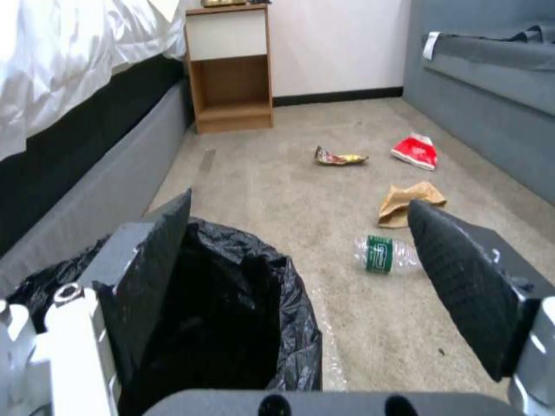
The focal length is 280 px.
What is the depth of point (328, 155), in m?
1.140
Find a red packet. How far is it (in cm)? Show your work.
Pixel: (417, 151)
Opposite edges: (411, 163), (423, 136)
Size in the image = sqrt((423 - 411)^2 + (163 - 136)^2) = 30 px
Real size ≈ 11.3 cm
Depth = focal length * real size / size in the image = 280 * 11.3 / 30 = 105.5 cm
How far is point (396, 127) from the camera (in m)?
1.378
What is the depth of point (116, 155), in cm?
78.8
